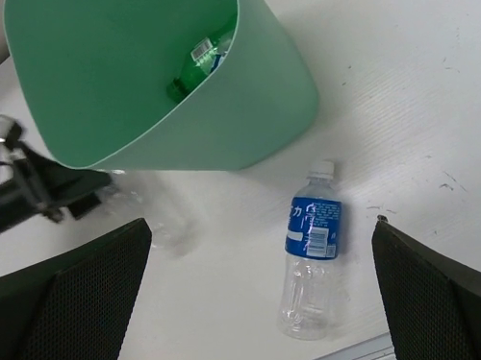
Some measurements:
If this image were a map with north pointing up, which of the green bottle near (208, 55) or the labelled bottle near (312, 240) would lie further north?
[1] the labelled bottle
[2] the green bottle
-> 2
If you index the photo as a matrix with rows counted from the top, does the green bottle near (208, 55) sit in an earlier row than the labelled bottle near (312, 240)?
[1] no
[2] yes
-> 2
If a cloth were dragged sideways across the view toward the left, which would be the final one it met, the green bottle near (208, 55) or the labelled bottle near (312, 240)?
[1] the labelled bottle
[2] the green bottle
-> 2
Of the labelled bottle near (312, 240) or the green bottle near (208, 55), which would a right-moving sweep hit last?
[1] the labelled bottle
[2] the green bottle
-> 1
